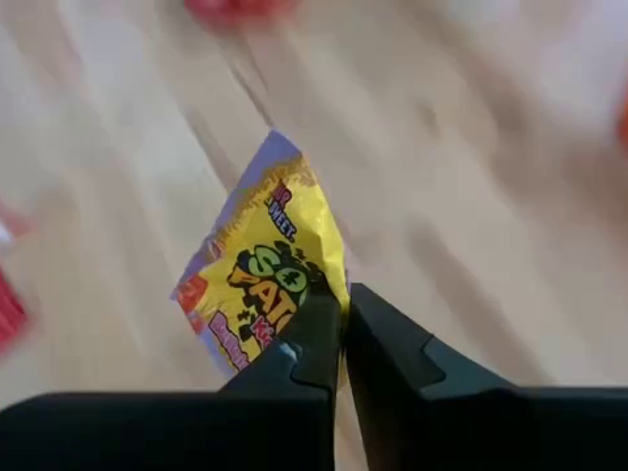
Question: From where this photo was taken, how far away is the yellow square packet seen at (264, 267), in inches? Tell me briefly.
Answer: The camera sees the yellow square packet seen at (264, 267) at a depth of 4.5 inches.

Question: From where this photo was taken, how far away is the spot at pixel (472, 42), in inches? Tell me briefly.
Answer: In this image, the depth of the spot at pixel (472, 42) is roughly 10.6 inches.

Question: Could you estimate how far the spot at pixel (547, 115) is from the camera, in inches? Tell me briefly.
Answer: In this image, the depth of the spot at pixel (547, 115) is roughly 9.7 inches.

